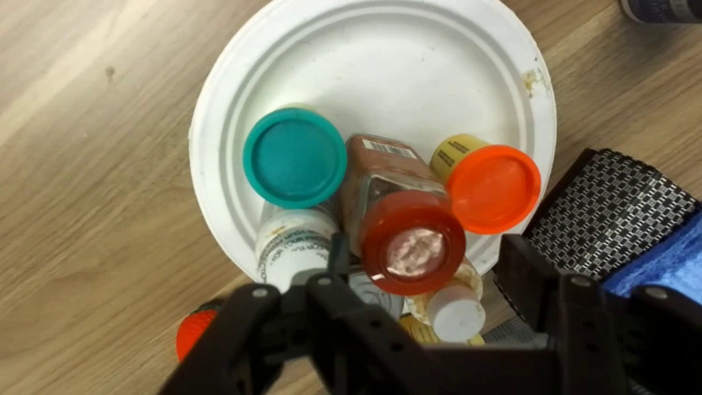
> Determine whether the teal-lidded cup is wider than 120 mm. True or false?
false
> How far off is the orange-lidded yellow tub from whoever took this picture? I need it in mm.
216
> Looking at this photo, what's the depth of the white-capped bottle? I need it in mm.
192
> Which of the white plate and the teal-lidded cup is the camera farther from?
white plate
